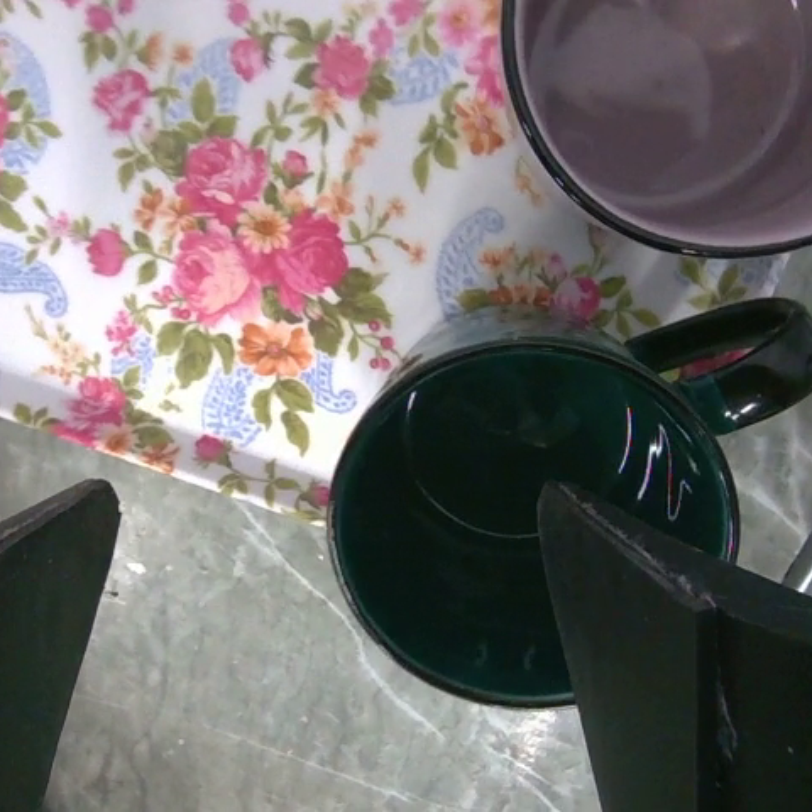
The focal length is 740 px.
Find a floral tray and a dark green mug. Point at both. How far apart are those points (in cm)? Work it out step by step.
Floral tray: at (180, 195), depth ≈ 24.1 cm
Dark green mug: at (523, 401), depth ≈ 22.4 cm
Difference across the image ≈ 12.8 cm
Depth difference = 24.1 - 22.4 = 1.7 cm
Total distance = √(difference across the image² + depth difference²) = √(12.8² + 1.7²) = 12.9 cm
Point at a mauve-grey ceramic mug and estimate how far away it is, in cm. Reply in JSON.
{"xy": [738, 122], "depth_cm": 20.1}
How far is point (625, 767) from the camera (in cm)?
10.3
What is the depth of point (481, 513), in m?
0.24
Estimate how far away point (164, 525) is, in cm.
27.9
